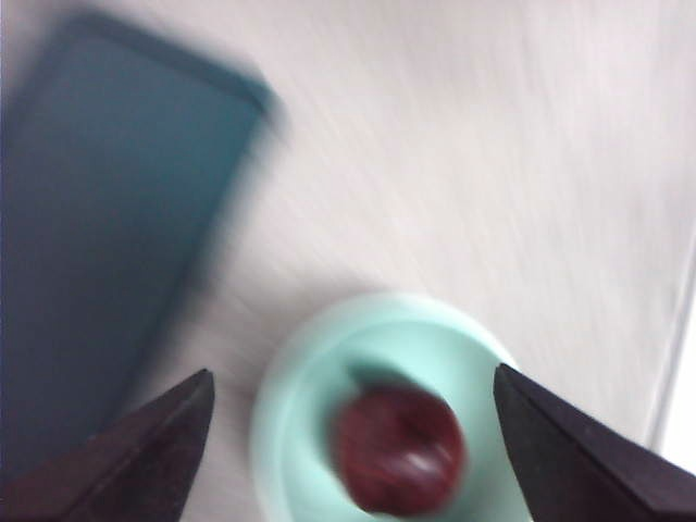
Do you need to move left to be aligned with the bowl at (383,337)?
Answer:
nope
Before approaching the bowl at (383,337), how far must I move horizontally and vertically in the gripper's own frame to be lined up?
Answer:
12 mm to the right, 49 mm down
